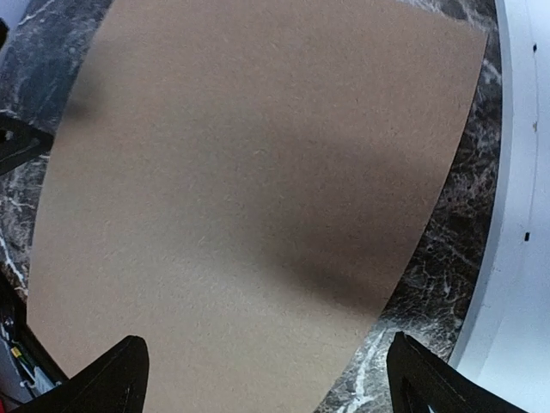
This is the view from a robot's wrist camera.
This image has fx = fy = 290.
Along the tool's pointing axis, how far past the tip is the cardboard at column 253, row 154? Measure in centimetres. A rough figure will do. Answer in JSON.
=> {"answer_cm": 10}
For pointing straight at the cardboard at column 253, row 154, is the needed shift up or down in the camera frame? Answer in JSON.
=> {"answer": "up"}
